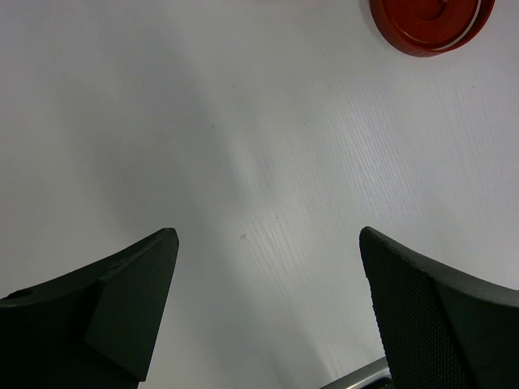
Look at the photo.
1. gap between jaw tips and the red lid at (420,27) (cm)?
27.1 cm
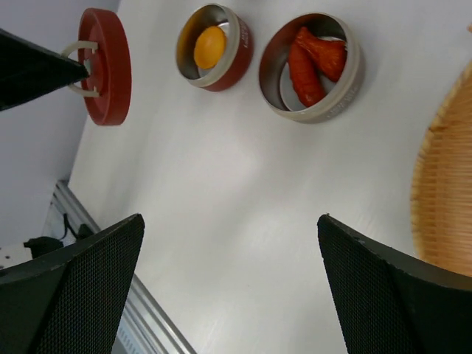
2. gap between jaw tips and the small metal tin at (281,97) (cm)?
26.2 cm
